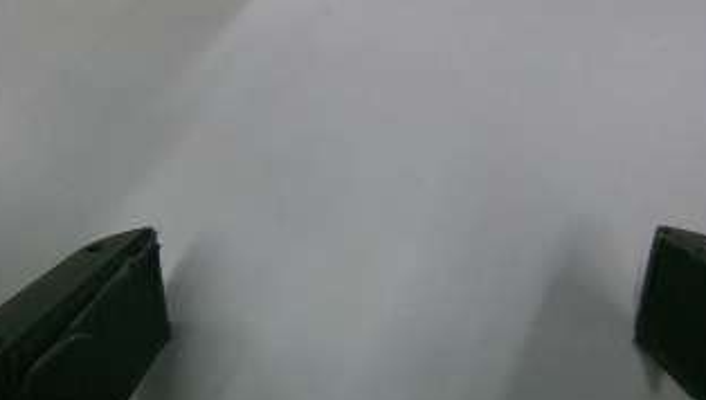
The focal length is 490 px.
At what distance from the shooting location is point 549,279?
97 mm

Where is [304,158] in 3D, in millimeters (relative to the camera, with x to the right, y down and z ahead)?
(-11, -9, 111)

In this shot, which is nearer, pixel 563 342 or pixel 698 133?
pixel 563 342

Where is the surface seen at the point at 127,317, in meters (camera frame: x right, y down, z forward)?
(-0.033, 0.017, 0.071)

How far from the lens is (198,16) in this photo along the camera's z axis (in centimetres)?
13.1

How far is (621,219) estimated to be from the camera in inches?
4.07

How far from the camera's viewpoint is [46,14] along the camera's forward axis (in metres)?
0.131

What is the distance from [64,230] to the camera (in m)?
0.102

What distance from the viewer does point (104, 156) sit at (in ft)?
0.362

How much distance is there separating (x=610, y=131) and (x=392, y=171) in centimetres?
5.3

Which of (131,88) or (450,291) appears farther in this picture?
(131,88)

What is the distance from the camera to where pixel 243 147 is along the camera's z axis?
112 mm

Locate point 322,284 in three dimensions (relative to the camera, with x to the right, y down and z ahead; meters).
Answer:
(-0.006, 0.017, 0.097)

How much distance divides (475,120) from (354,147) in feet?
0.098

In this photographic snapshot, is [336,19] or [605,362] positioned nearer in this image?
[605,362]

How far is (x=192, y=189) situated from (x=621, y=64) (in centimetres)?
11.1

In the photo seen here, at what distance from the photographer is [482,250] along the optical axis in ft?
0.329

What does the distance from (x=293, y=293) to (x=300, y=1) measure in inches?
3.25

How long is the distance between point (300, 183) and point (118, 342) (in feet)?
0.165

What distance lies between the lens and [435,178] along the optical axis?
0.108 metres

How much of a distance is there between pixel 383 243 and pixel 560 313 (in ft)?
0.122
